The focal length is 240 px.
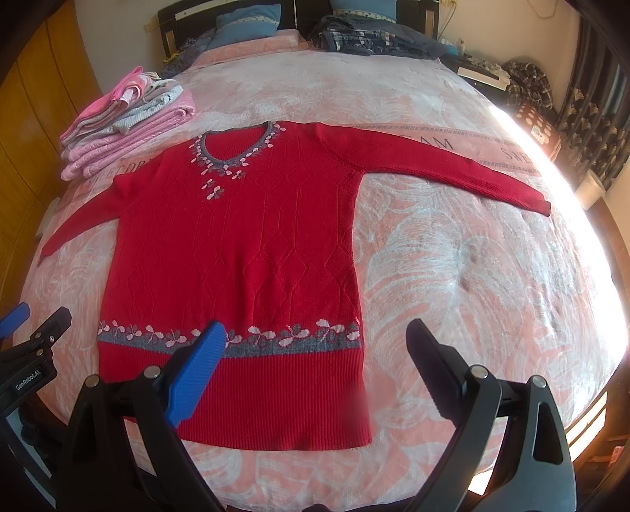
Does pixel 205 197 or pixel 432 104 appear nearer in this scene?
pixel 205 197

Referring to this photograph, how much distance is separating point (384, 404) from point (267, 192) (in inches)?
12.99

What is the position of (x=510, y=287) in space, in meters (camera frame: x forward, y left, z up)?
(0.263, -0.279, -0.042)

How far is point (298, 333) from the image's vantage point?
25.4 centimetres

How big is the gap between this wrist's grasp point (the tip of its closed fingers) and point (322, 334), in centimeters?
13.1

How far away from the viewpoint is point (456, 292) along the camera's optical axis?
27.0 cm

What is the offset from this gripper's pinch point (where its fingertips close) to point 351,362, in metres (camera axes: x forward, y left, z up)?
(0.105, -0.035, -0.072)

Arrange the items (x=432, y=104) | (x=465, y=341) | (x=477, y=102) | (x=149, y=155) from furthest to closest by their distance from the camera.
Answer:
1. (x=477, y=102)
2. (x=432, y=104)
3. (x=149, y=155)
4. (x=465, y=341)

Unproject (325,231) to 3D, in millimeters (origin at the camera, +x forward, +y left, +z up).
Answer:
(320, -11, 35)

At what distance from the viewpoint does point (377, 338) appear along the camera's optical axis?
252mm

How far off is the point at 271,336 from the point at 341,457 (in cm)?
15.4

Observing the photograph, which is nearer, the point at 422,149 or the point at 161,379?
the point at 161,379

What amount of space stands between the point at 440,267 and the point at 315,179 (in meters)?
0.23

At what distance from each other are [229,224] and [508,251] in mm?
433

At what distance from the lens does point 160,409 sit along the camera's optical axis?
0.177 feet

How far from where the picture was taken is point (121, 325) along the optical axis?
259 millimetres

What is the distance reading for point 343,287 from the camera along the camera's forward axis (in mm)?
278

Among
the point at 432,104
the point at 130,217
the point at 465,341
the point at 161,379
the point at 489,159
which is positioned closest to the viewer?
the point at 161,379

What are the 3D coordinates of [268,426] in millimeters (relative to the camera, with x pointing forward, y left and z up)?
(202, 50, -174)

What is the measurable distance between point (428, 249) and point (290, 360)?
22.4 cm

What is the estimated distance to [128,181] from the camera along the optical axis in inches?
16.38

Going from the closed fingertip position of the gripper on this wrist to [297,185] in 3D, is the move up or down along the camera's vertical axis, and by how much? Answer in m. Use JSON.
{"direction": "up", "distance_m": 0.151}

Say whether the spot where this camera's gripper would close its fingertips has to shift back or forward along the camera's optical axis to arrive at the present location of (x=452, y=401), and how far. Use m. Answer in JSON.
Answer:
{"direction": "back", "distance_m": 0.064}

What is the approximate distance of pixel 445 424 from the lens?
187mm

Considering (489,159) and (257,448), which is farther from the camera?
(489,159)

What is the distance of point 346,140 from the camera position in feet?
1.40

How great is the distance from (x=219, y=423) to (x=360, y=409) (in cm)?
15.3
